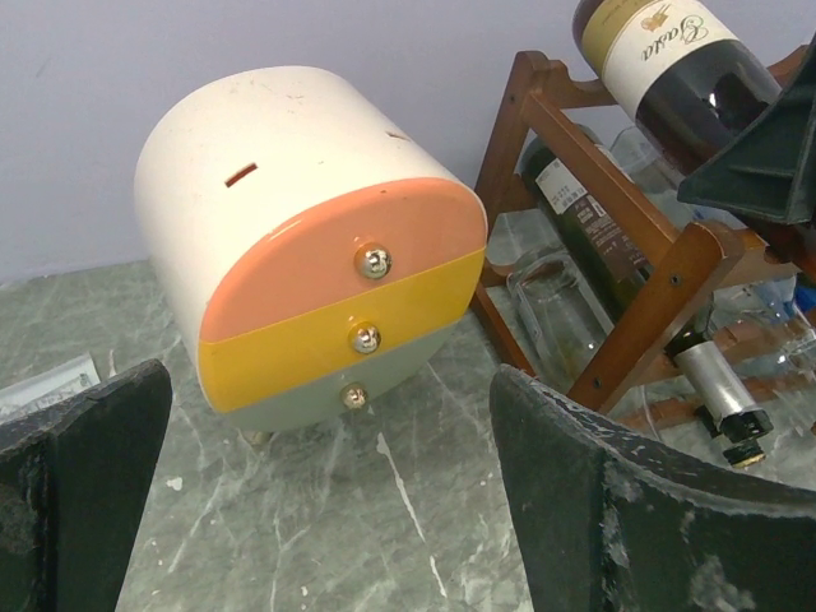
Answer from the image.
Question: Suppose a toy car drives from the wine rack at pixel <706, 255> straight to the photo's left side. Does it have to cross the middle of the photo?
Answer: yes

Question: When adding a border on one side to centre the bottle at pixel <687, 82>, which side is left without a border, right or left?
Answer: left

Question: To get the bottle at pixel <687, 82> centred in the shot as soon as possible, should the camera turn right or left?
Answer: right

Question: If the camera pans steadily, which direction, left or right, makes the wine rack at pixel <706, 255> drop out of view soonest?
Answer: left

